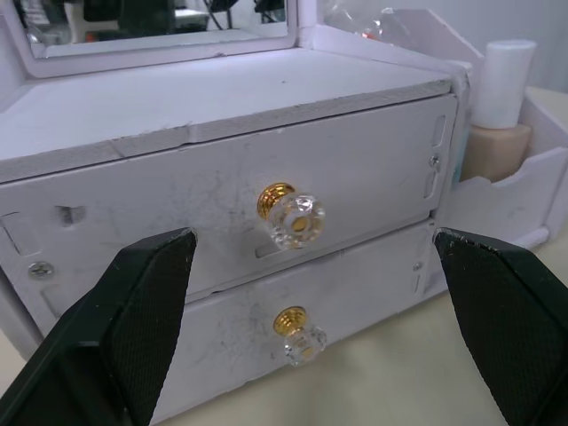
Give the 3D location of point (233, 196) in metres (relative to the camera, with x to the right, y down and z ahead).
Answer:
(-0.015, -0.004, 0.104)

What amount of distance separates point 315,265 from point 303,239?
2.1cm

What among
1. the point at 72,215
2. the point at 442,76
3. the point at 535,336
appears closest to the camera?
the point at 535,336

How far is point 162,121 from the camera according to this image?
95mm

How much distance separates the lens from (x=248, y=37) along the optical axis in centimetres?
20.8

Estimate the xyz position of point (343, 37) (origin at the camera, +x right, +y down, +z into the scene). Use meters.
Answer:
(0.031, -0.090, 0.182)

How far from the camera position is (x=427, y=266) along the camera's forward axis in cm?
15.9

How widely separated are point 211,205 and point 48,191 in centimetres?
4.1

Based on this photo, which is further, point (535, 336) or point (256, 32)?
point (256, 32)

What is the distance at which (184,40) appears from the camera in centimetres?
20.4

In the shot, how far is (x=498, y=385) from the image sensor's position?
7.2 centimetres

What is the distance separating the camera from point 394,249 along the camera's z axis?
142 mm

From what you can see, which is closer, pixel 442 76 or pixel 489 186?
pixel 442 76

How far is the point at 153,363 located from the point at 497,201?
163 millimetres

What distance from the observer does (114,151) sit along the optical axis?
87 mm

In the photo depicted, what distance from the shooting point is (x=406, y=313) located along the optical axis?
0.584 ft

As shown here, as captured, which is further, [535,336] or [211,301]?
[211,301]

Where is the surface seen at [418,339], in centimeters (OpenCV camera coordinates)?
(6.4, 6.1, 16.5)

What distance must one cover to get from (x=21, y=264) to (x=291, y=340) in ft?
0.314

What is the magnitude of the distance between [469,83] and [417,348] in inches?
4.54

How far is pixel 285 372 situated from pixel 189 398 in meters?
0.042

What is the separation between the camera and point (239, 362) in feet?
0.457

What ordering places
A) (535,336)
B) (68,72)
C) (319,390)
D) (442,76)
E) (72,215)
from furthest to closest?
(68,72) → (319,390) → (442,76) → (72,215) → (535,336)
